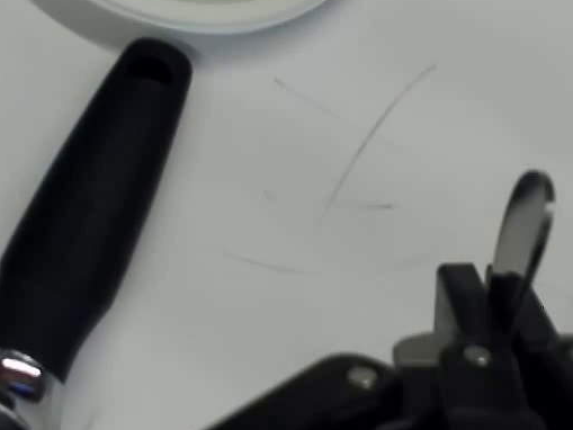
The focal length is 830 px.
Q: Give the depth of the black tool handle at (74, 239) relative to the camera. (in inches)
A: 10.0 in
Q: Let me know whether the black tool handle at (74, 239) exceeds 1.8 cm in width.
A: yes
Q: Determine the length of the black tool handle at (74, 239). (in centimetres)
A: 11.2 cm
